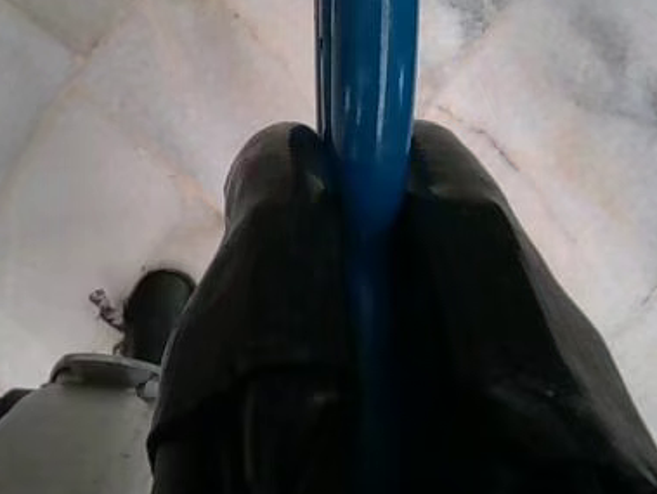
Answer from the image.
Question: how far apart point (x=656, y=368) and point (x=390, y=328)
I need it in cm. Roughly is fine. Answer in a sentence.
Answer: Measured in 3D, the distance from point (x=656, y=368) to point (x=390, y=328) is 72 cm.

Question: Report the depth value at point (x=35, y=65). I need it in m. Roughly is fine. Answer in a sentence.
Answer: Measured from the camera, point (x=35, y=65) is 0.59 m away.

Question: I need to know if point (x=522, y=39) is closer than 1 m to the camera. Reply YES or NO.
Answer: YES

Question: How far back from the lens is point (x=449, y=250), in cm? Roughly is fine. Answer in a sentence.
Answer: Relative to the camera, point (x=449, y=250) sits at a depth of 7 cm.

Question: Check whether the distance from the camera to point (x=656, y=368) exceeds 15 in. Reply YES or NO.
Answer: YES

